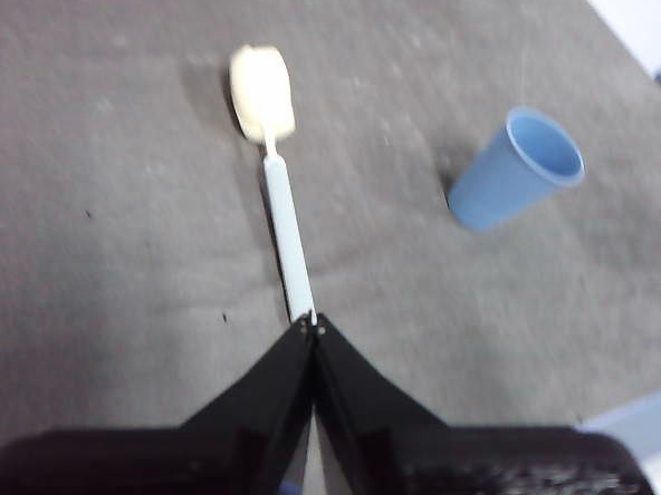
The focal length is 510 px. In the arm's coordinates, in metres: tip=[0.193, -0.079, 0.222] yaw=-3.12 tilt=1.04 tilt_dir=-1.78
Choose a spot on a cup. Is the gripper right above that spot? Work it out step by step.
Cup: pixel (500, 168)
Where the gripper would land: (175, 483)
Offset right in the picture ≈ 0.225 m
Offset up in the picture ≈ 0.245 m
Picture right, in the arm's axes = (cos(yaw), sin(yaw)) = (cos(-3.12), sin(-3.12)) = (-1.000, -0.022)
Picture up, in the arm's axes = (-sin(yaw), cos(yaw)) = (0.022, -1.000)
Move = offset right * picture right + offset up * picture up = 0.225 * (-1.000, -0.022) + 0.245 * (0.022, -1.000) = (-0.220, -0.250) m
New position = tip + move = (0.193, -0.079) + (-0.220, -0.250) = (-0.027, -0.329) m
Distance to move = sqrt((-0.220)^2 + (-0.250)^2) = 0.333 m
Lined up (within 0.02 m)? 0.333 >= 0.02, so no
